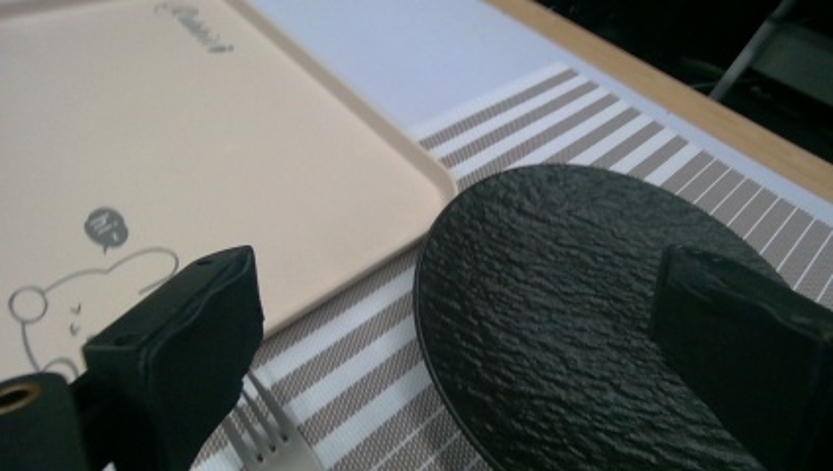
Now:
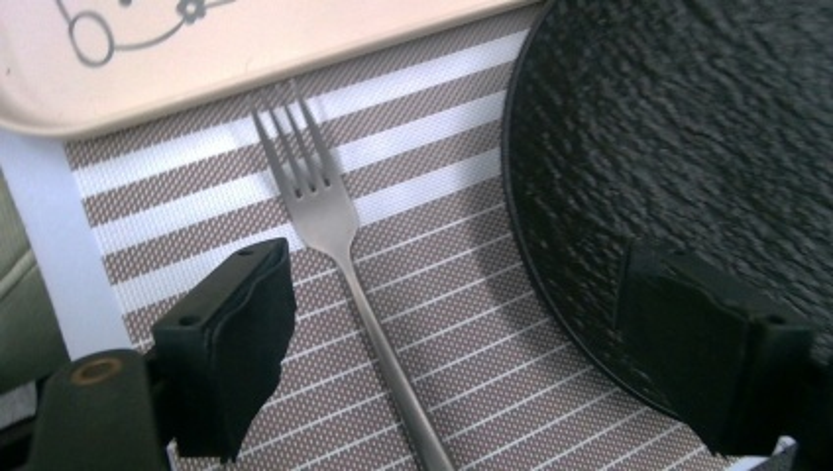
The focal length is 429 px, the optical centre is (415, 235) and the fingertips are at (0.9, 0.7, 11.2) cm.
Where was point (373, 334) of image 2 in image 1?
out of view
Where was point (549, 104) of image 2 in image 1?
[450, 311]
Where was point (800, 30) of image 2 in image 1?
[602, 206]
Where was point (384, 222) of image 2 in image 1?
[346, 459]
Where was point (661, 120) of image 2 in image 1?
[542, 294]
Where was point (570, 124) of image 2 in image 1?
[474, 320]
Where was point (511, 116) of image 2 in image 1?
[423, 330]
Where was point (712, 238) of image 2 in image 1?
[627, 370]
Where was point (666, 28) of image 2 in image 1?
[515, 232]
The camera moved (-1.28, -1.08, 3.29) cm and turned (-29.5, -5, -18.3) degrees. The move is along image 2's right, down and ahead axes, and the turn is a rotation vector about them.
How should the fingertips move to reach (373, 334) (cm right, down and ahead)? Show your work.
In image 1: out of view, so can't triangulate
Depth by eye ≈ 16.5 cm
Right of the camera = (x - centre x) × depth / focal length = (373 - 415) × 16.5 / 429 = -1.6 cm
Down from the camera = (y - centre y) × depth / focal length = (334 - 235) × 16.5 / 429 = 3.8 cm
From the fingertips = (right, down, depth) - fingertips = (-1.6, 3.8, 16.5) - (0.9, 0.7, 11.2) = (-2.5, 3.1, 5.3) cm
Between the fingers? no
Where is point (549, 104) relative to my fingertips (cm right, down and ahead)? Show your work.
In image 1: (450, 311)
Lens distortion: small
Corrected for the turn = (450, 311) rotated by (29.5, 5, 18.3) degrees = (500, 101)
Disparity in x = 500 - 549 = -49 px
Pixels from centre = 500 - 415 = 85 px
Depth = (focal length × move right - pixels from centre × move ahead) / disparity = (429 × (-1.28) - 85 × 3.29) / (-49) = (-549.12 - 279.65) / (-49) = -828.77 / (-49) = 16.9 cm
Right of the camera = (x - centre x) × depth / focal length = (549 - 415) × 16.9 / 429 = 5.3 cm
Down from the camera = (y - centre y) × depth / focal length = (104 - 235) × 16.9 / 429 = -5.2 cm
From the fingertips = (right, down, depth) - fingertips = (5.3, -5.2, 16.9) - (0.9, 0.7, 11.2) = (4.4, -5.9, 5.7) cm
Between the fingers? no
